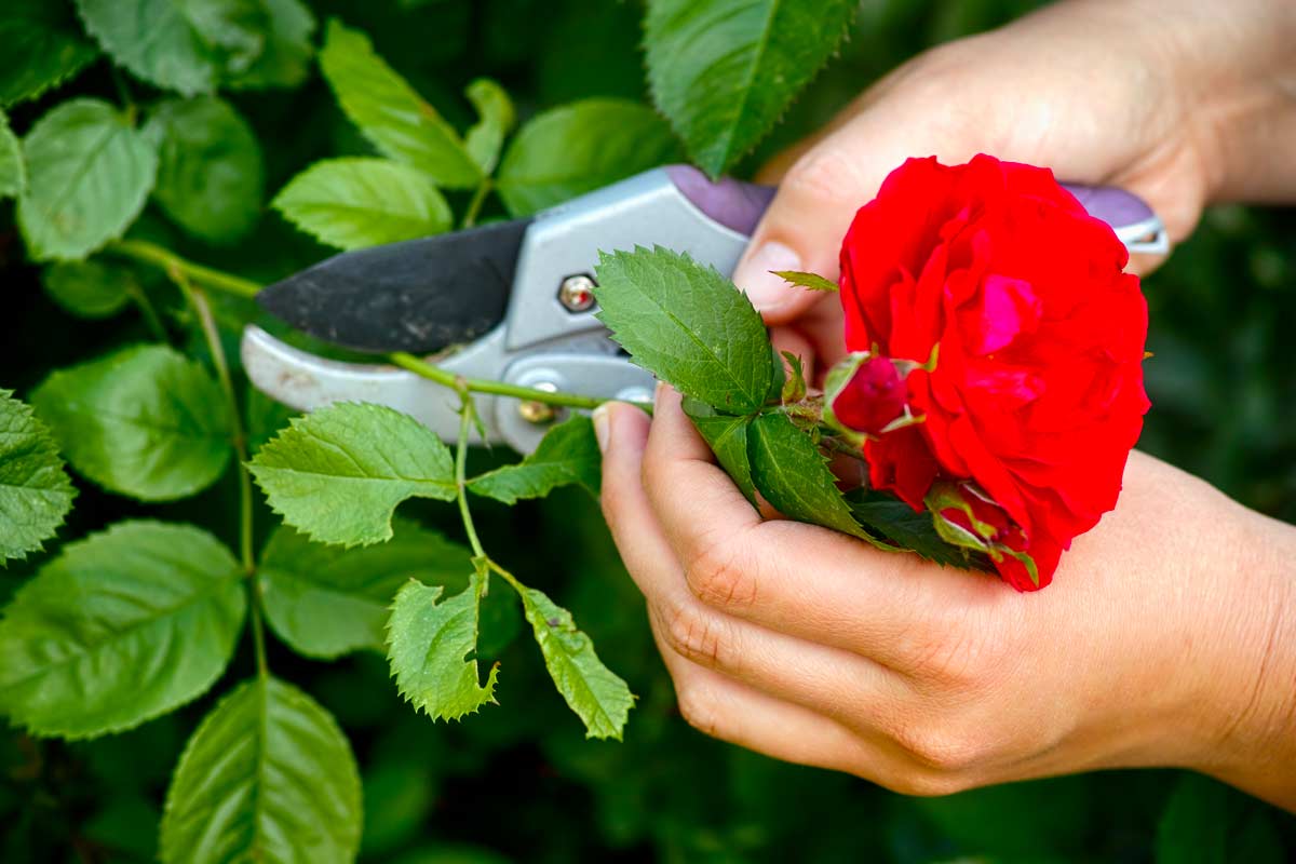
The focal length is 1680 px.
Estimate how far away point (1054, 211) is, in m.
0.269
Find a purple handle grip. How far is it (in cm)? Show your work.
Position in the image: (756, 200)
Endpoints: (670, 180), (1148, 207)
Size in the image = √((1148 - 670)² + (207 - 180)²) = 479 px
Actual size ≈ 9.8 cm
Depth = focal length × actual size / size in the image = 1680 × 9.8 / 479 = 34.4 cm
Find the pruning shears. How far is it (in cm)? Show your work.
Position in the image: (527, 300)
Endpoints: (242, 359), (1136, 197)
Size in the image = √((1136 - 242)² + (359 - 197)²) = 909 px
Actual size ≈ 18.5 cm
Depth = focal length × actual size / size in the image = 1680 × 18.5 / 909 = 34.2 cm
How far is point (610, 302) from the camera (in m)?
0.290
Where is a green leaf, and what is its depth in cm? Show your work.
Position in the image: (348, 586)
Endpoints: (267, 608), (469, 553)
Size in the image = √((469 - 267)² + (608 - 553)²) = 209 px
Actual size ≈ 4.4 cm
Depth = focal length × actual size / size in the image = 1680 × 4.4 / 209 = 35.4 cm
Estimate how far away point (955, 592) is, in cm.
30.1
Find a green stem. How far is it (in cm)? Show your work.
Position in the image: (396, 356)
Endpoints: (109, 247), (595, 407)
Size in the image = √((595 - 109)² + (407 - 247)²) = 512 px
Actual size ≈ 10.9 cm
Depth = focal length × actual size / size in the image = 1680 × 10.9 / 512 = 35.8 cm
